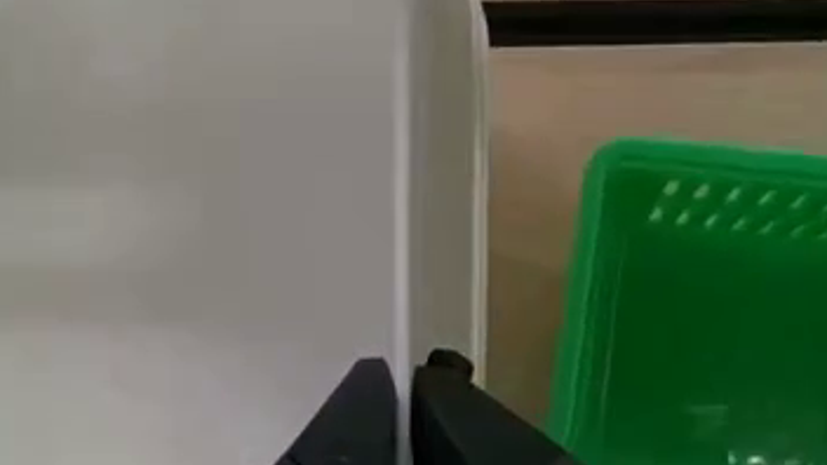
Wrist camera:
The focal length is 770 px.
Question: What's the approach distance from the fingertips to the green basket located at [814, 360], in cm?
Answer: 9.7 cm

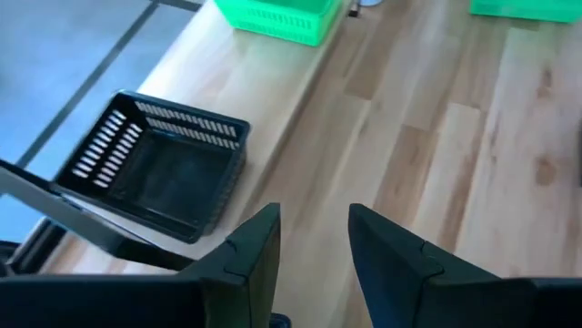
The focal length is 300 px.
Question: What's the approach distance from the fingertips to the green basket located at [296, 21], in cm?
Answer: 27.2 cm

